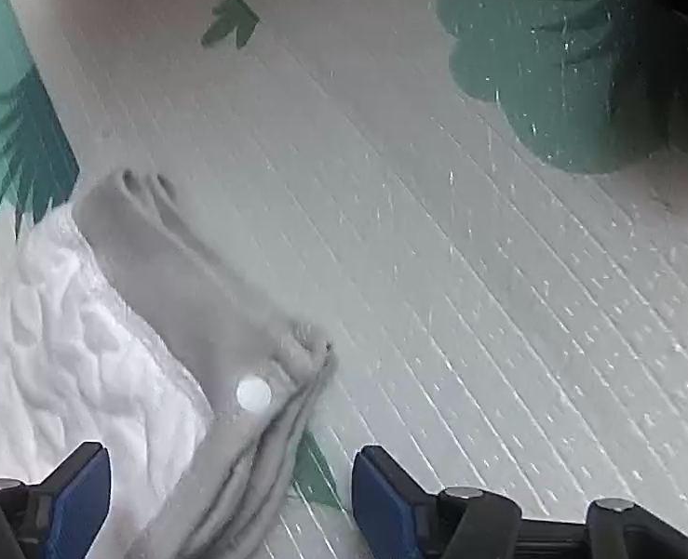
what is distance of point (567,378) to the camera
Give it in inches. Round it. roughly 6 in
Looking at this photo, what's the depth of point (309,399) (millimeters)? roughly 172 mm
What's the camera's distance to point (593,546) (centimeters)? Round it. roughly 8 cm
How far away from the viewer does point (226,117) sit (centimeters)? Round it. roughly 21 cm
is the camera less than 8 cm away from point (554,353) no
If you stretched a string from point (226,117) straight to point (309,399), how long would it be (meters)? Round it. roughly 0.10 m
